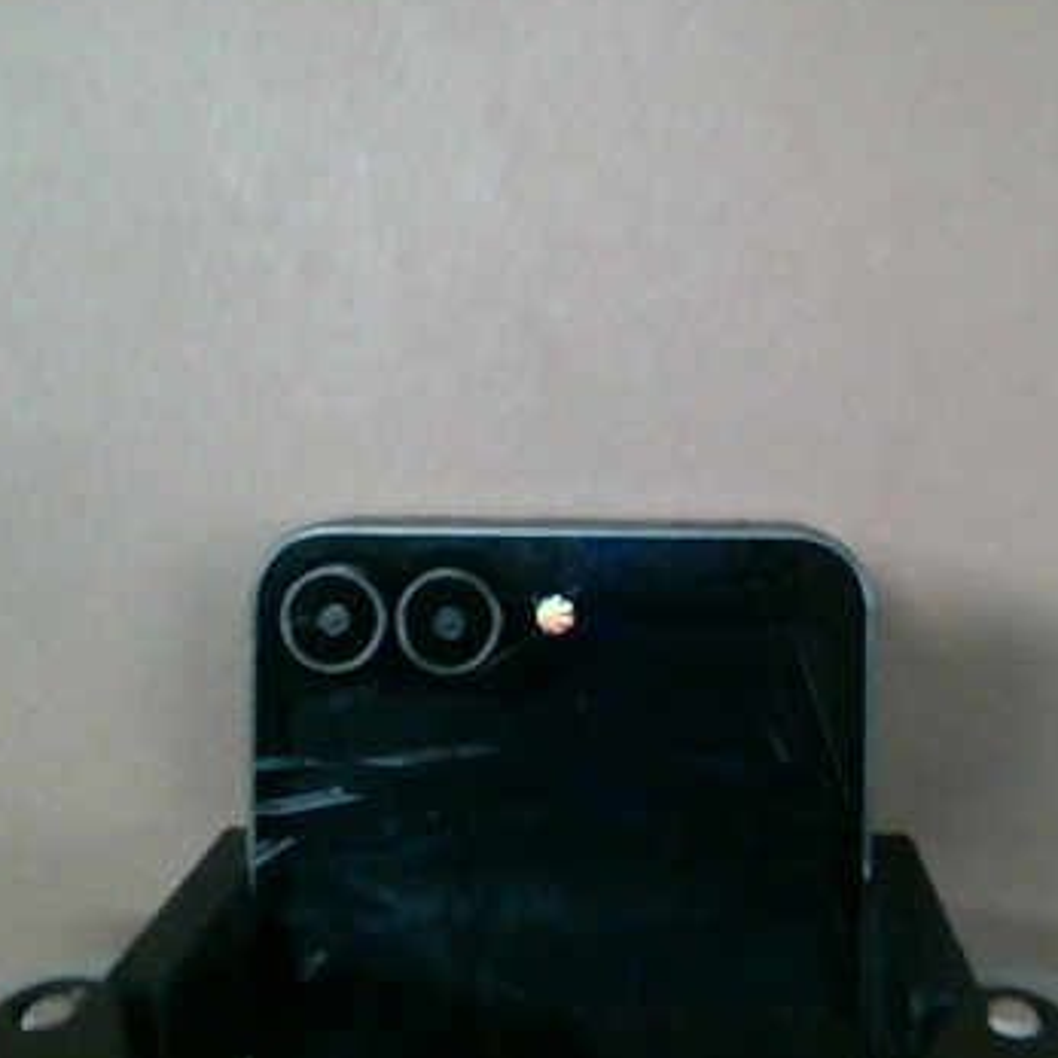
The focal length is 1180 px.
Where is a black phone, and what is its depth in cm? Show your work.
Position in the image: (562, 766)
Opposite edges: (251, 849), (867, 849)
Apparent size = 867 - 251 = 616 px
True size ≈ 7.1 cm
Distance from the camera = focal length * true size / apparent size = 1180 * 7.1 / 616 = 13.6 cm
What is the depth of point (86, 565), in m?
0.155
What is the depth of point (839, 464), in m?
0.154
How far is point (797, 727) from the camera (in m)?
0.136
